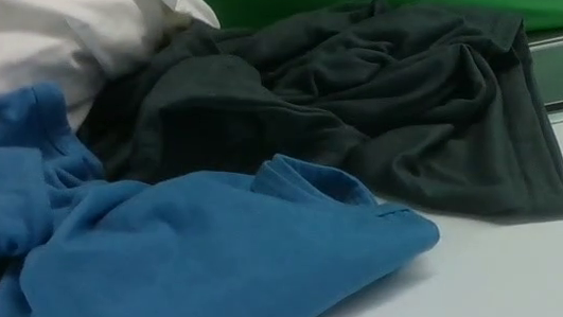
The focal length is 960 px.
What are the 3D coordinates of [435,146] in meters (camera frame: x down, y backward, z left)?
(-0.007, -0.522, -0.084)

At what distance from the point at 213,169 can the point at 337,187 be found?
7.6 centimetres

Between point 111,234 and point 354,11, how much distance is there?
23.8 cm

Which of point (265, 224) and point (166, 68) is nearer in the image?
point (265, 224)

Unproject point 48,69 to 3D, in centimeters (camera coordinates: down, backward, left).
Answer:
(-4.6, -53.3, 12.0)

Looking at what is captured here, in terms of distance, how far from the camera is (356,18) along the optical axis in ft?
1.923

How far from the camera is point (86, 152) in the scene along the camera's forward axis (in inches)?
20.81

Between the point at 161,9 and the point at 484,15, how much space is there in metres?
0.190

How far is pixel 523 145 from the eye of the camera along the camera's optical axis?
50.3cm

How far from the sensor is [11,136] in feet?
1.671

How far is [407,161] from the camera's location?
504 millimetres

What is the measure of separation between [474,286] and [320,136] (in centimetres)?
14.3

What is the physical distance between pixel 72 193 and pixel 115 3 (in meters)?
0.133

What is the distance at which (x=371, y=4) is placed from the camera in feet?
1.955

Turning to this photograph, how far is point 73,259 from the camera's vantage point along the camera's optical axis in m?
0.417

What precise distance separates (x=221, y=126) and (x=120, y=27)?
3.13 inches

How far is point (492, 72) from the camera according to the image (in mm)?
537

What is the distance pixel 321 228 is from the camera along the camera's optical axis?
0.420 meters

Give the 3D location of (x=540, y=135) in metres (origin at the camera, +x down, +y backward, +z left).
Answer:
(-0.013, -0.507, -0.139)

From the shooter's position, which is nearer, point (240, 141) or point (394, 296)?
point (394, 296)
